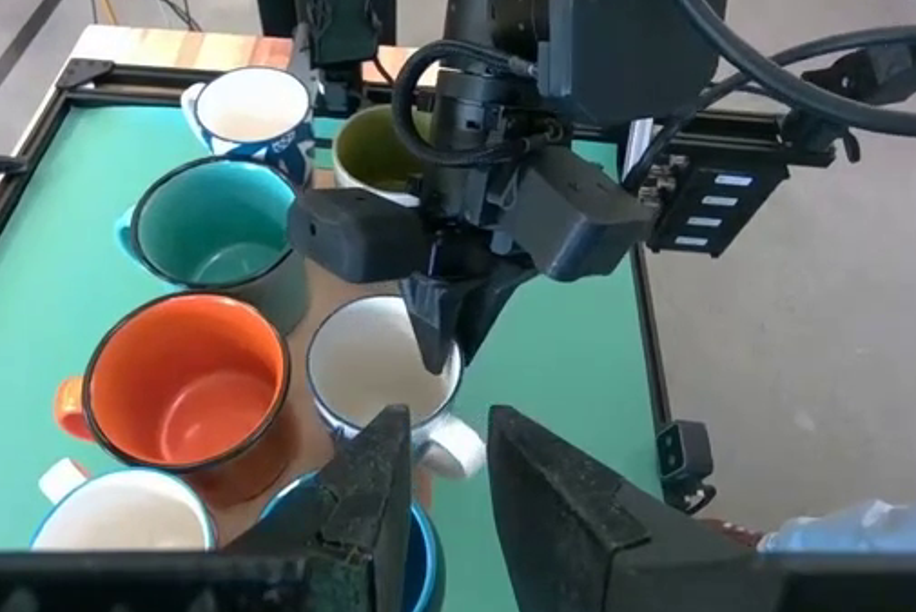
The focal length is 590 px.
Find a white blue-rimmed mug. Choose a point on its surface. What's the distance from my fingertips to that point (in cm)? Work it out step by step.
Where the fingertips would meet: pixel (451, 429), depth ≈ 11.0 cm
White blue-rimmed mug: pixel (124, 511), depth ≈ 28.2 cm
Forward = object depth - fingertip depth = 28.2 - 11.0 = 17.2 cm
Right of the fingertips ≈ -14.2 cm
Down from the fingertips ≈ 7.0 cm
Distance = √(forward² + right² + down²) = √(17.2² + (-14.2)² + 7.0²) = 23.4 cm
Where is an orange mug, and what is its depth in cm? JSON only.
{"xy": [176, 396], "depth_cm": 39.9}
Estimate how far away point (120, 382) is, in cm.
34.0
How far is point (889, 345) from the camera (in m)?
1.588
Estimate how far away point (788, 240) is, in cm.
176.9
